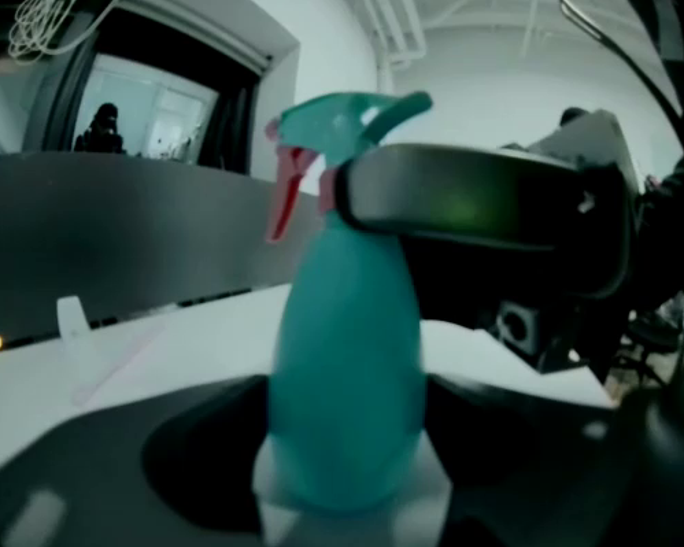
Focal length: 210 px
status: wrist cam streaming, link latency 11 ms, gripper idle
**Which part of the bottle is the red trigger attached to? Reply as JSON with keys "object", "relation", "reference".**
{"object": "red trigger", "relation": "under", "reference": "teal spray head"}

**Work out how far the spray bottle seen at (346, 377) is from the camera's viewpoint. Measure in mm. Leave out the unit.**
59

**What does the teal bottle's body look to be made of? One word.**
Plastic

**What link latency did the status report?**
The reported link latency is 11 ms.

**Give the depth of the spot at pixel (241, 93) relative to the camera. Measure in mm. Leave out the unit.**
708

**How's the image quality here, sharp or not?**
It's soft and a bit blurry, with muted colours.

